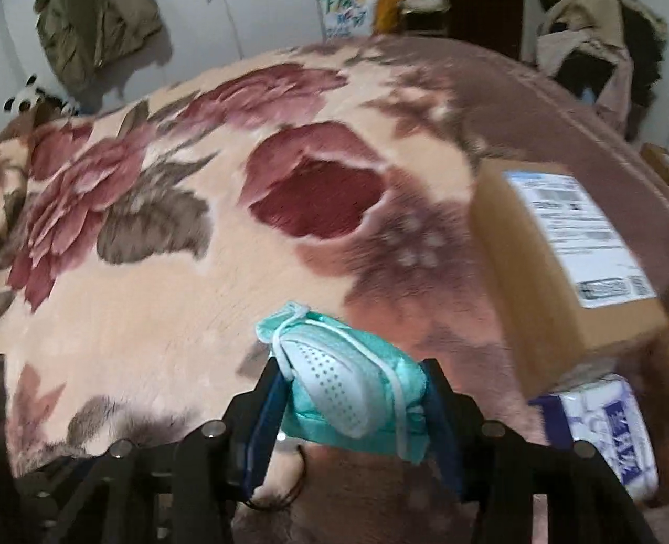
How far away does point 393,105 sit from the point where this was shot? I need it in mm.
424
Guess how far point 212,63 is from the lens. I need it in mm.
1221
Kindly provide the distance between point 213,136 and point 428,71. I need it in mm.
397
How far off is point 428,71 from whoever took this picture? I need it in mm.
491
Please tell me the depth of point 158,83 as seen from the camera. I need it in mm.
1213
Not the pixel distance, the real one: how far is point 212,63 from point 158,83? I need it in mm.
288
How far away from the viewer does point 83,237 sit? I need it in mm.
437
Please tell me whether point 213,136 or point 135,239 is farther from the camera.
point 213,136
